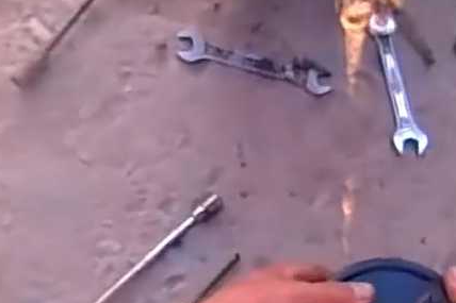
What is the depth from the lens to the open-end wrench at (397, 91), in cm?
73.3
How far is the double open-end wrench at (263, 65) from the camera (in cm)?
73.1
